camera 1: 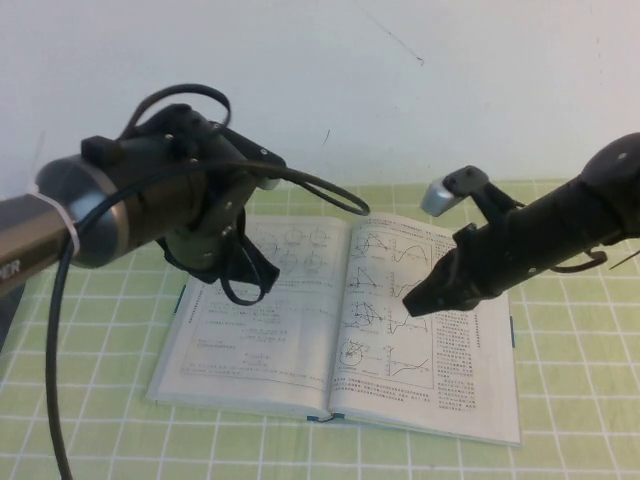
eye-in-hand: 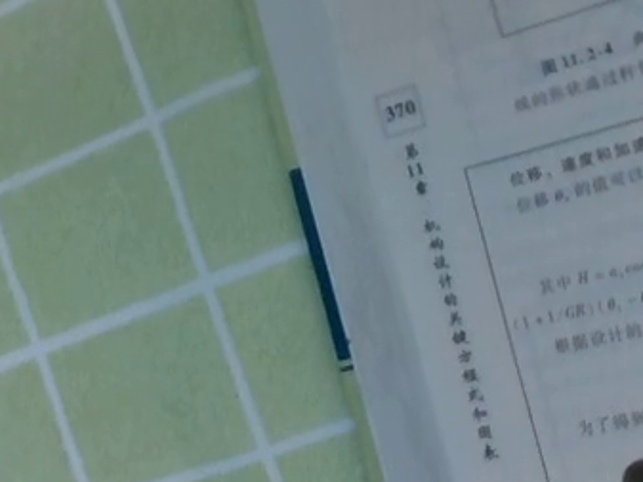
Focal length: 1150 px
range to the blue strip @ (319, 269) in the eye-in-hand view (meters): 0.256
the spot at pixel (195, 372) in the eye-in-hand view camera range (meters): 0.265
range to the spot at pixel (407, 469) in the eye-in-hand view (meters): 0.253
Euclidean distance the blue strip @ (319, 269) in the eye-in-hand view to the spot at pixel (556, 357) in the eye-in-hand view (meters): 0.055
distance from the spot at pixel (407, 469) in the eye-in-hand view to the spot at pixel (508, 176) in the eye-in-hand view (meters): 0.068
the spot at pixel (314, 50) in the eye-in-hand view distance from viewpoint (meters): 0.252
